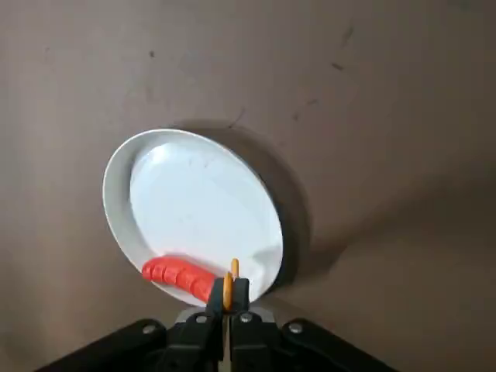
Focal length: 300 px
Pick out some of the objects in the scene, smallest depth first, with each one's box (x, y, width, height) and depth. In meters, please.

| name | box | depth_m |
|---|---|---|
| white plate | [103, 129, 180, 172] | 0.279 |
| red sausage | [142, 256, 74, 47] | 0.281 |

